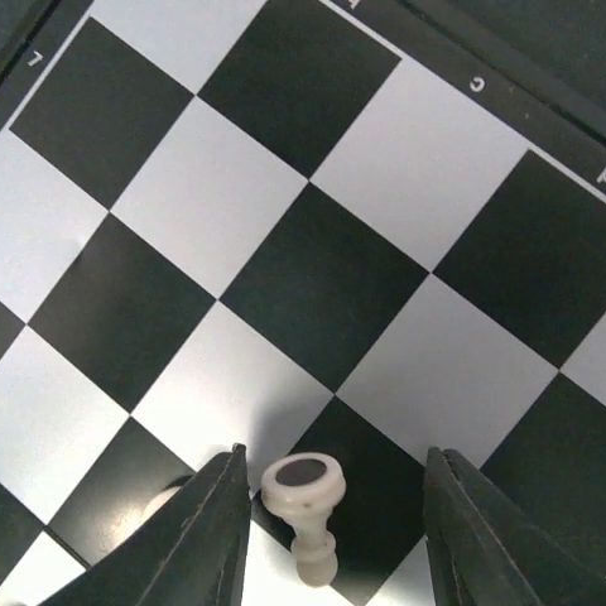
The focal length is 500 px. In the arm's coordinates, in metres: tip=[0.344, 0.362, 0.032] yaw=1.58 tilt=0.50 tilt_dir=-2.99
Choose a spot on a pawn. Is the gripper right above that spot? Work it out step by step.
Pawn: pixel (303, 485)
Where the gripper would land: (336, 476)
Error right in the picture ≈ -0.006 m
Error up in the picture ≈ -0.001 m
Picture right, in the arm's axes = (cos(yaw), sin(yaw)) = (cos(1.58), sin(1.58)) = (-0.009, 1.000)
Picture up, in the arm's axes = (-sin(yaw), cos(yaw)) = (-1.000, -0.009)
Move = error right × picture right + error up × picture up = -0.006 × (-0.009, 1.000) + (-0.001) × (-1.000, -0.009) = (0.001, -0.006) m
New position = tip + move = (0.344, 0.362) + (0.001, -0.006) = (0.345, 0.356) m
Distance to move = √(0.001² + (-0.006)²) = 0.006 m
Lined up (within 0.02 m)? 0.006 < 0.02, so yes
